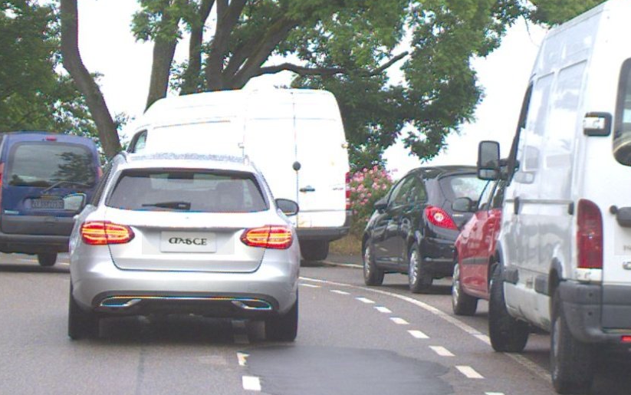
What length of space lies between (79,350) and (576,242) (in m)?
4.41

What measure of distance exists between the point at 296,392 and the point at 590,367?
5.96 feet

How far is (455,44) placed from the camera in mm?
43939

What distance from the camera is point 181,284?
1907 cm

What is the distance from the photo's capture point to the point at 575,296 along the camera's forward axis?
1666cm

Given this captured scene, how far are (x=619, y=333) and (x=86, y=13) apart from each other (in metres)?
37.7

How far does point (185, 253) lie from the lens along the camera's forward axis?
752 inches

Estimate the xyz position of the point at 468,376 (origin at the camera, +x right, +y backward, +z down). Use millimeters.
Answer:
(1016, -17442, 1177)

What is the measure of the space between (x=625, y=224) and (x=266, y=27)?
126ft

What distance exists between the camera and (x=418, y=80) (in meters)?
52.8

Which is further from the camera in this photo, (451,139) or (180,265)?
(451,139)

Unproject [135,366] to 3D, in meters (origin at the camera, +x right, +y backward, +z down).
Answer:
(-1.21, -17.58, 1.12)

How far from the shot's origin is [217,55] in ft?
180

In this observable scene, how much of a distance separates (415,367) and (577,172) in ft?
7.26

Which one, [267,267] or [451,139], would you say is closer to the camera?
[267,267]

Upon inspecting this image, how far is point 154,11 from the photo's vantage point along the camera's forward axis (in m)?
45.7

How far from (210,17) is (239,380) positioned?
29163 mm

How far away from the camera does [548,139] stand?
18659 mm

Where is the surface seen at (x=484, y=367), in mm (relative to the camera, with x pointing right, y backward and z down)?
(1167, -18184, 1164)

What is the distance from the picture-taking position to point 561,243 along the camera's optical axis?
17.2 m
